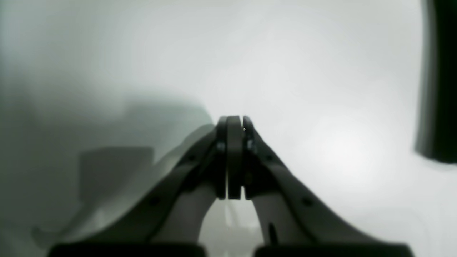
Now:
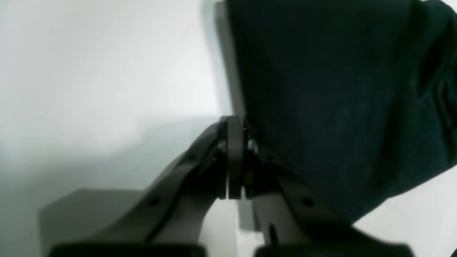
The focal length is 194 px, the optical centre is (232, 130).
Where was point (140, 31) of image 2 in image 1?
out of view
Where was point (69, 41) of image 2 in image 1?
out of view
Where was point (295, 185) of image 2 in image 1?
on the gripper
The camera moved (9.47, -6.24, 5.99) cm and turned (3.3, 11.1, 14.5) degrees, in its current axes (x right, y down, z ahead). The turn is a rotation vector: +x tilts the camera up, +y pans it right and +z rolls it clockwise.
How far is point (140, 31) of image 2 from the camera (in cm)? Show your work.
In image 1: out of view, so can't triangulate
Depth ≈ 10.8 cm
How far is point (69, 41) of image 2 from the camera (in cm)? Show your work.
In image 1: out of view, so can't triangulate
Depth ≈ 10.0 cm
